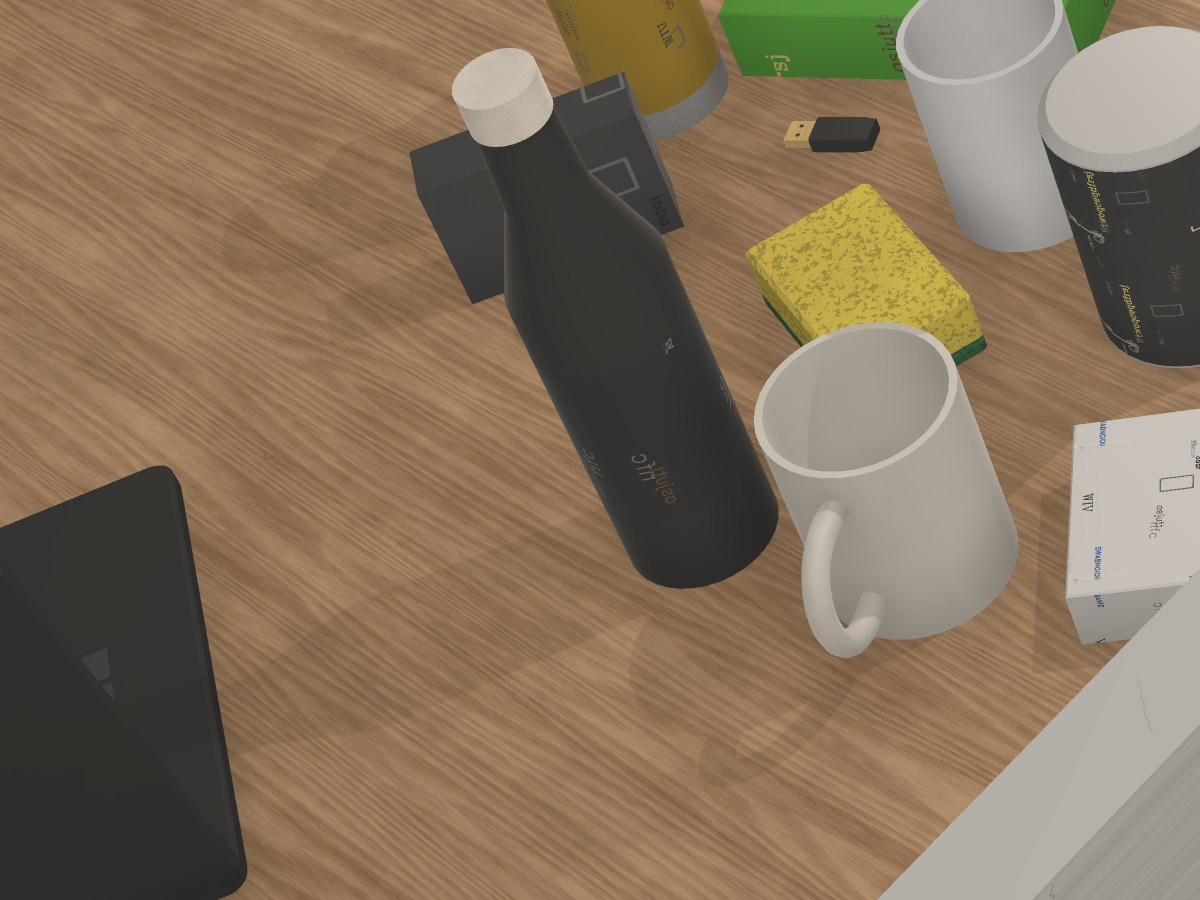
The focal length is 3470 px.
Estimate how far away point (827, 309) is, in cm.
132.7
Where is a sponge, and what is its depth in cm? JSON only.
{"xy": [861, 276], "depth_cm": 133.3}
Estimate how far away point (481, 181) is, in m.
1.400
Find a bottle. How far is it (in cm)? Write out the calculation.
Pixel: (616, 341)
Opposite edges: (529, 352), (680, 280)
Size in the image = √((680 − 529)² + (352 − 280)²) = 167 px
Actual size ≈ 5.9 cm
Depth = focal length × actual size ÷ size in the image = 3470 × 5.9 ÷ 167 = 122.6 cm
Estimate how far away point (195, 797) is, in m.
1.287
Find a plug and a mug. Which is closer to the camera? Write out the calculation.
Plug: pixel (833, 134), depth ≈ 143.0 cm
Mug: pixel (899, 512), depth ≈ 119.4 cm
Depths: 119.4 < 143.0
Answer: mug
